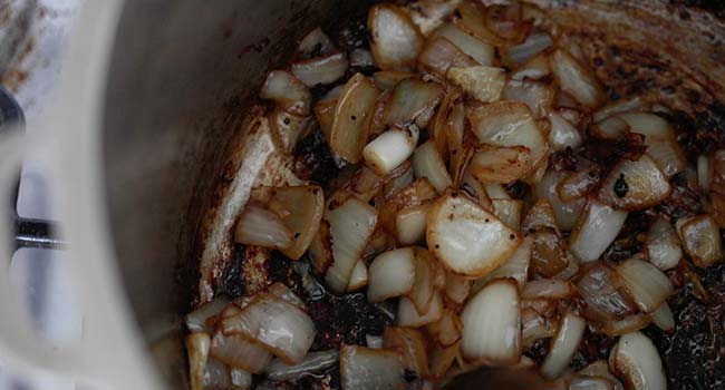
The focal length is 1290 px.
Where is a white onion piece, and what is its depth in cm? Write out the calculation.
Location: (348, 240)
Edge pixels: (336, 292), (358, 200)
Apparent span = √((358 - 336)² + (292 - 200)²) = 95 px
Actual span ≈ 3.1 cm
Depth = focal length · actual span / apparent span = 1290 · 3.1 / 95 = 42.1 cm
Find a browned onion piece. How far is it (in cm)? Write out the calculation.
Location: (469, 236)
Edge pixels: (431, 211), (504, 260)
Apparent span = √((504 - 431)² + (260 - 211)²) = 88 px
Actual span ≈ 2.7 cm
Depth = focal length · actual span / apparent span = 1290 · 2.7 / 88 = 39.6 cm
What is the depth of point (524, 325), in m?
0.407
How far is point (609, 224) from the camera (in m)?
0.425
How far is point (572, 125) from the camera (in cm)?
44.2
